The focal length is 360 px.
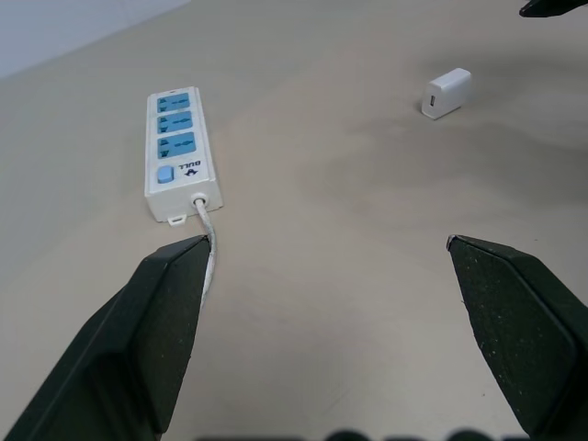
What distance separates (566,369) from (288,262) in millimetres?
212

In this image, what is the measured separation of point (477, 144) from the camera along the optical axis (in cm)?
34.0

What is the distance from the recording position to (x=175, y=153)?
299mm

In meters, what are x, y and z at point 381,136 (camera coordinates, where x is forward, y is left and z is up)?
(0.358, -0.086, 0.085)

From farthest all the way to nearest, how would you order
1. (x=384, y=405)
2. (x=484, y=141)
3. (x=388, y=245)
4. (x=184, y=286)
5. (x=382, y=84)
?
(x=382, y=84), (x=484, y=141), (x=388, y=245), (x=384, y=405), (x=184, y=286)

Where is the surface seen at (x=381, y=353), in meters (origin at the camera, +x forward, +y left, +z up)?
(0.213, -0.052, -0.078)

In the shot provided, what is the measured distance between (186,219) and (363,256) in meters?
0.145

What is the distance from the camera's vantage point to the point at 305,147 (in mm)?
354

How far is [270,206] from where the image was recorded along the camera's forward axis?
0.997ft

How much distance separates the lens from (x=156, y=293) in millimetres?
67

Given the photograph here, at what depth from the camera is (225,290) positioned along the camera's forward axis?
0.252 meters

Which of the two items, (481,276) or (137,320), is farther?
(481,276)

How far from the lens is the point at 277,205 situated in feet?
0.998

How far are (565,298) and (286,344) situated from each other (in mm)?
176

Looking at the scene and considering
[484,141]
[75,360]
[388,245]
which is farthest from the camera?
[484,141]

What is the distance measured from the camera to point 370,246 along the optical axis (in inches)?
10.58

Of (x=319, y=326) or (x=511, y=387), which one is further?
(x=319, y=326)

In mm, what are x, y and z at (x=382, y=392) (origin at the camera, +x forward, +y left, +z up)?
(199, -49, -95)

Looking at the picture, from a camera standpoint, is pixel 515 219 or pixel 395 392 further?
pixel 515 219

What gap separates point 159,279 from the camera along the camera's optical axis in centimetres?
7.0

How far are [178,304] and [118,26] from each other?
68.3cm

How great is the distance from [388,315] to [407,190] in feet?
0.395

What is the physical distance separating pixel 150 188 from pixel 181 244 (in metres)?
0.201
